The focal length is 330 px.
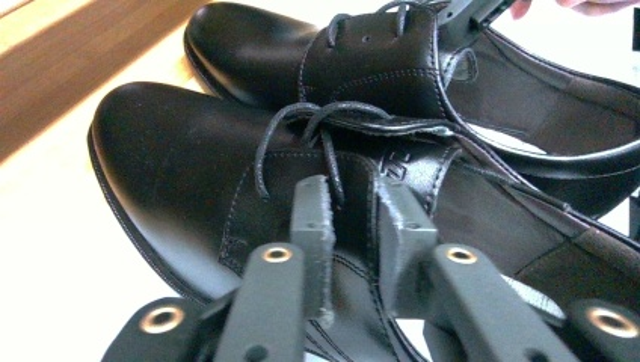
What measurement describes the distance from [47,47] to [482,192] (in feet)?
1.112

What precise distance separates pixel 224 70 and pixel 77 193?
0.393ft

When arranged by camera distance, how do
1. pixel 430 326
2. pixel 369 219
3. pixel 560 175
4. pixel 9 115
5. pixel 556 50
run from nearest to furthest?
1. pixel 430 326
2. pixel 369 219
3. pixel 560 175
4. pixel 9 115
5. pixel 556 50

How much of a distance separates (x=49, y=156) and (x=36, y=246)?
2.53 inches

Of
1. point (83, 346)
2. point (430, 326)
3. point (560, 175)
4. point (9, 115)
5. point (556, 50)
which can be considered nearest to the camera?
point (430, 326)

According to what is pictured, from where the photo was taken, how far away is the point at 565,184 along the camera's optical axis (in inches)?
5.14

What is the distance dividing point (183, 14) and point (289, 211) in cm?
27.1

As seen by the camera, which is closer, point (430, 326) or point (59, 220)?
point (430, 326)

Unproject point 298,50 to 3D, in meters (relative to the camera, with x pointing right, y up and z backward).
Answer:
(-0.012, 0.071, -0.177)

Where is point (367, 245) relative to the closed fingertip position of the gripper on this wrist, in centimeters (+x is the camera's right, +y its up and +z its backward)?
(0.4, -1.2, 1.6)

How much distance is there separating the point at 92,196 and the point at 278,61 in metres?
0.143

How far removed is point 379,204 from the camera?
95mm

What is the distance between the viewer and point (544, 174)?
0.123 m

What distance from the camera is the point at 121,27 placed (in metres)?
0.283

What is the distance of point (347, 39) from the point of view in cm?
15.2

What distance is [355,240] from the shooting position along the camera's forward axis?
10.0 centimetres

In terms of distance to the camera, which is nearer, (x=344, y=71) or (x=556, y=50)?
(x=344, y=71)

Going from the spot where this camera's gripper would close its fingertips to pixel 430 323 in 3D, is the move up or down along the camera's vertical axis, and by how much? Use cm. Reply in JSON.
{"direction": "down", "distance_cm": 2.5}

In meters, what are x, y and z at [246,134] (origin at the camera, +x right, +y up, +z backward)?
(-0.030, 0.019, -0.135)

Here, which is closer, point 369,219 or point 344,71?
point 369,219

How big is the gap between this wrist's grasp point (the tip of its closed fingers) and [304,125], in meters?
0.034

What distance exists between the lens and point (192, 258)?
145mm

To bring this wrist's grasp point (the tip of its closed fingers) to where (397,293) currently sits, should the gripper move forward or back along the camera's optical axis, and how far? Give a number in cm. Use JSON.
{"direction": "back", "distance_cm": 3.4}

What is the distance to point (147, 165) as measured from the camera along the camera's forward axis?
161 millimetres

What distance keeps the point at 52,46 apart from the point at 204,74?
0.489 feet

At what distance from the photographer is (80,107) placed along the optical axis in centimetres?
23.7

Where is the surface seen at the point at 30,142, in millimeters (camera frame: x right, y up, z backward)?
(-196, 26, -220)
